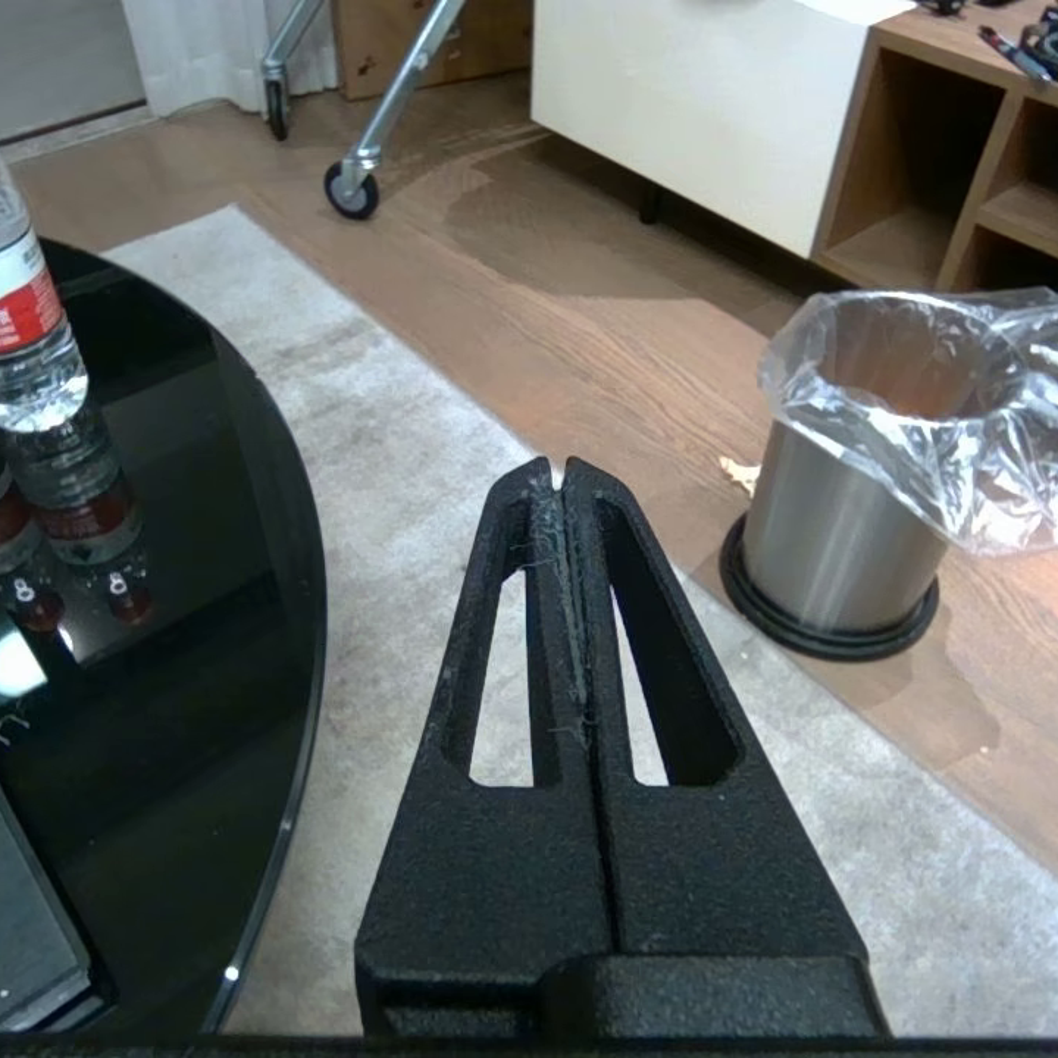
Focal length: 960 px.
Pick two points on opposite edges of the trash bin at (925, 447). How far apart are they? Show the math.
Physical size: about 34.0 cm
Edge pixels: (922, 294), (930, 619)
Size in pixels = sqrt((930 - 922)^2 + (619 - 294)^2) = 325 px
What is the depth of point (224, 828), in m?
0.40
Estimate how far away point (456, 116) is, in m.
1.91
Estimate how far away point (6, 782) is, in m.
0.41
